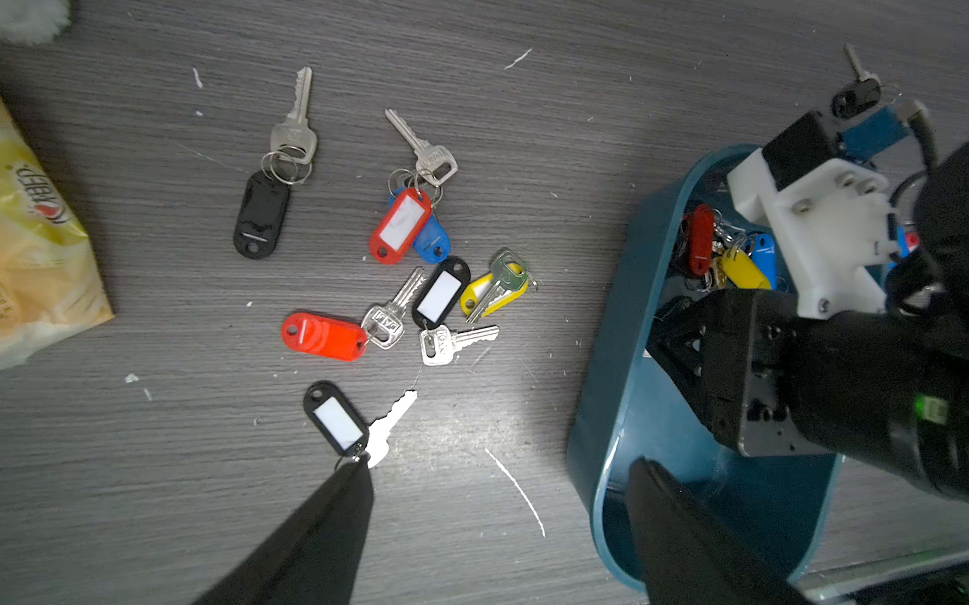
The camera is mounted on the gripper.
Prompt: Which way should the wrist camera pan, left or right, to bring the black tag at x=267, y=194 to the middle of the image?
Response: left

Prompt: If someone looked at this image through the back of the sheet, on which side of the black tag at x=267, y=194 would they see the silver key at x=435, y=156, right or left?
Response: left

